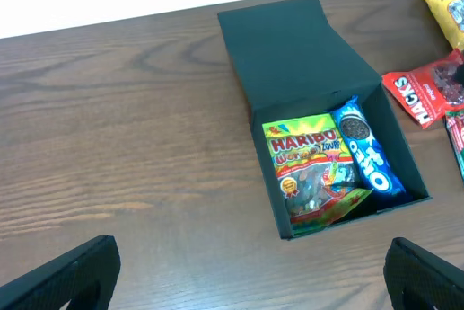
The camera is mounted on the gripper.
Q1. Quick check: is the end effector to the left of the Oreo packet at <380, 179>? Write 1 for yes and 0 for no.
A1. 1

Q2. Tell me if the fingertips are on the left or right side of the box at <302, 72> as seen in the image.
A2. Left

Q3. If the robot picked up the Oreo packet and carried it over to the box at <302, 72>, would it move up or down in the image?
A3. Up

